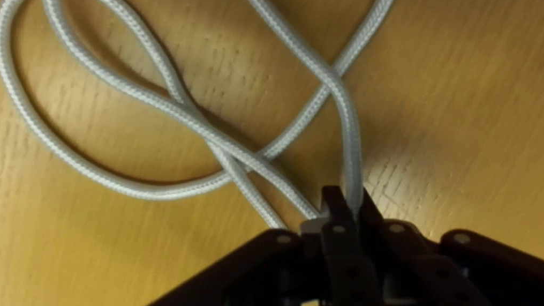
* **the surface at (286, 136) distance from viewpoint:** 0.18 m
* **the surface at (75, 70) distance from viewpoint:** 0.17 m
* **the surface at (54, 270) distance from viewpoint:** 0.20 m
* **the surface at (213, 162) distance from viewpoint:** 0.18 m
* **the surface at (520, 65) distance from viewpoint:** 0.17 m
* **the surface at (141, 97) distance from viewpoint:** 0.17 m
